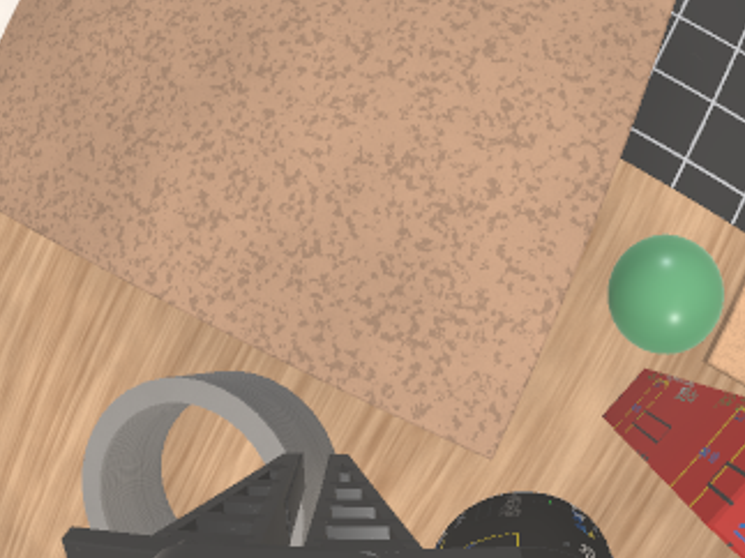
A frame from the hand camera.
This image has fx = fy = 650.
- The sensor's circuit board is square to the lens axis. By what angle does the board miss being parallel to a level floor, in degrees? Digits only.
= 14
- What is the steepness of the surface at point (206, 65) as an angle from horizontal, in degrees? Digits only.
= 0
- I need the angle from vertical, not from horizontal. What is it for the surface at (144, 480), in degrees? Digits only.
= 0
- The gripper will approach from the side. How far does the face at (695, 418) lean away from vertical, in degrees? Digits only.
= 0
